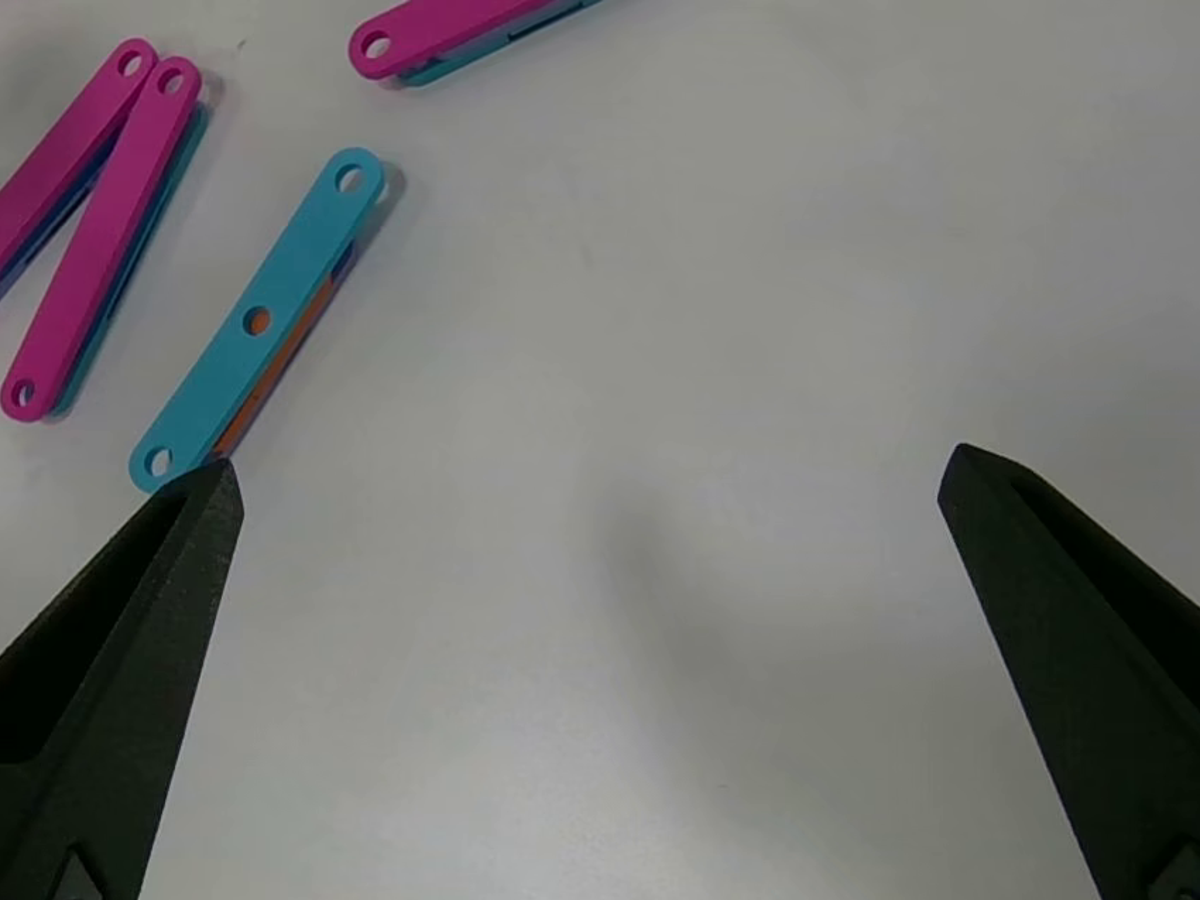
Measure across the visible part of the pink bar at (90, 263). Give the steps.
Actual span ≈ 12.8 cm
Endpoints: (18, 419), (186, 59)
Span in pixels = √((186 − 18)² + (419 − 59)²) = 397 px
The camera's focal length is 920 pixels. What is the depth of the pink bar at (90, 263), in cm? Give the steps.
Distance = focal length × actual span ÷ span in pixels = 920 × 12.8 ÷ 397 = 29.7 cm
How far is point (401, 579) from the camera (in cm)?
25.1
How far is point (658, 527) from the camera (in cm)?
23.3
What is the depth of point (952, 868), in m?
0.199
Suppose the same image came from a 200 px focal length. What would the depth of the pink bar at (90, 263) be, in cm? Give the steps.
Distance = focal length × actual span ÷ span in pixels = 200 × 12.8 ÷ 397 = 6.4 cm
